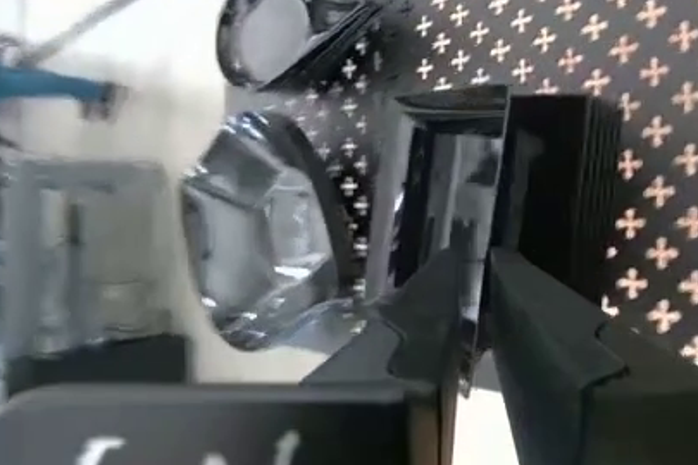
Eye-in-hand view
Q: Next target the teardrop plate at [281, 24]: what gripper-frame move gets the fingertips there in inches?
A: left by 2.9, up by 1.4, forward by 6.1
Q: How far would my fingertips travel in a straight line to get to the square plate at [466, 193] in inches? Number only.
A: 2.1
